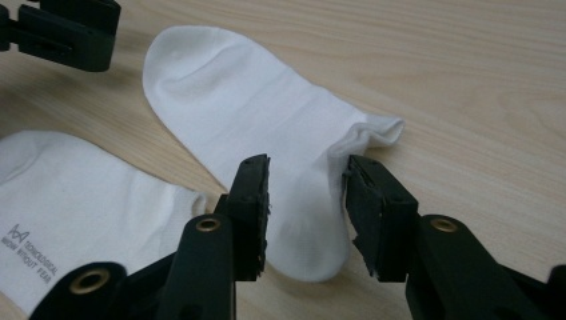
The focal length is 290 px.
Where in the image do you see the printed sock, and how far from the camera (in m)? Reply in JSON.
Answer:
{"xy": [74, 200], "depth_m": 0.159}

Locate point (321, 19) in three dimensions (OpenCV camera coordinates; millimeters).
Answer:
(28, -101, 208)

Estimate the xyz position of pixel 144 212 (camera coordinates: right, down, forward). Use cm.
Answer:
(-7.1, 2.7, 14.9)

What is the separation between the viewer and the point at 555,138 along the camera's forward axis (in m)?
0.139

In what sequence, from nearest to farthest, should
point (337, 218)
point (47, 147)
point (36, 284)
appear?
1. point (337, 218)
2. point (36, 284)
3. point (47, 147)

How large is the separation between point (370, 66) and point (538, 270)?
0.424 ft

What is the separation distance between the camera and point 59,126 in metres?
0.192

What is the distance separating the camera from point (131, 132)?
179 mm

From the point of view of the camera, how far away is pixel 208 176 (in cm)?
15.5

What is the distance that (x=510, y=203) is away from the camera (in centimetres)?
12.7

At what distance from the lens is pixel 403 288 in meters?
0.116

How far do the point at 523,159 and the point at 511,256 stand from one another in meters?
0.049

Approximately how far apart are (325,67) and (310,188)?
0.091 meters

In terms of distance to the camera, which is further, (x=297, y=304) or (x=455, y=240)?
(x=297, y=304)

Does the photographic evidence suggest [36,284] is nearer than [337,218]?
No

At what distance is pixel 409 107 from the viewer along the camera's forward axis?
15.9 centimetres

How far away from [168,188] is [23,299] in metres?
0.081

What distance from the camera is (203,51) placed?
19.4cm
